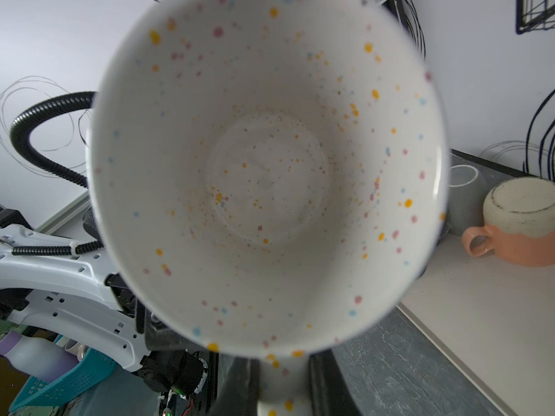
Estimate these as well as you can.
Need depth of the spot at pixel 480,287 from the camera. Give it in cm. 34.4 centimeters or so.
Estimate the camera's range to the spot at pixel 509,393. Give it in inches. 10.2 inches or so.
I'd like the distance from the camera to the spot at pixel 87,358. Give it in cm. I'd say 63.9 centimeters.
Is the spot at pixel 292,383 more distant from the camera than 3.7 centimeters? Yes
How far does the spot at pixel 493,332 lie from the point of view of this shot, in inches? About 11.9 inches.
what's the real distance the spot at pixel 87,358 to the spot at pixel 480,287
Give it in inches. Straight line: 35.6 inches.
